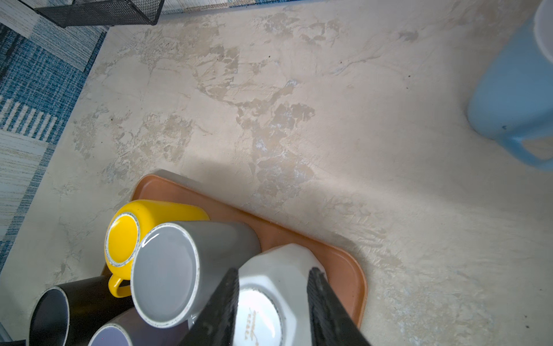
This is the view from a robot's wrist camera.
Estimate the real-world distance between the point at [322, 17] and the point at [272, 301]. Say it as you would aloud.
Thirty-seven centimetres.
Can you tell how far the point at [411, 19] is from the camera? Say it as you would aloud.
Twenty-six centimetres.
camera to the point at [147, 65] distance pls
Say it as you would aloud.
Forty-four centimetres.
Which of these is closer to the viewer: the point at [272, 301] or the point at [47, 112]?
The point at [272, 301].
